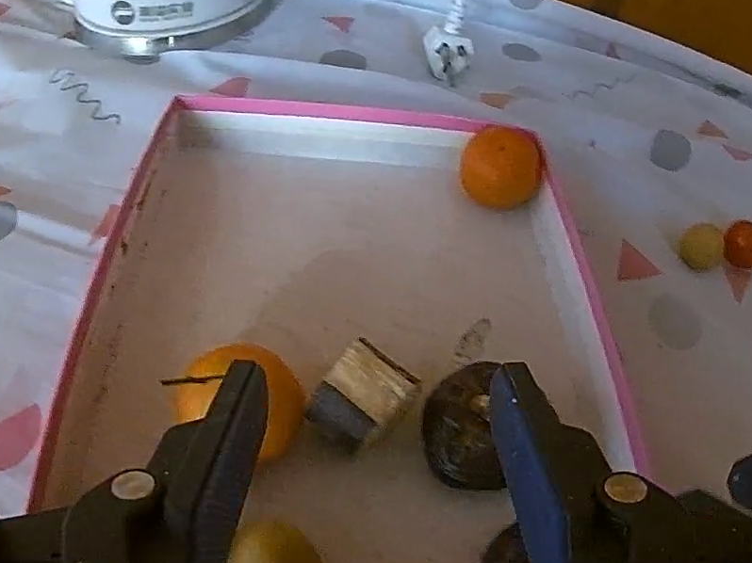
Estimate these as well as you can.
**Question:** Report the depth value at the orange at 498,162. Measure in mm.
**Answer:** Around 264 mm.

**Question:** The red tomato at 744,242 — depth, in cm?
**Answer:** Around 28.6 cm.

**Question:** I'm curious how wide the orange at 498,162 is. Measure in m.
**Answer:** Around 0.040 m.

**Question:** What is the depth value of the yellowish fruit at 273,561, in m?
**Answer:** Around 0.133 m.

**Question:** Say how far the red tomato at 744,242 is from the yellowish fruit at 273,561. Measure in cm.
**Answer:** Around 29.6 cm.

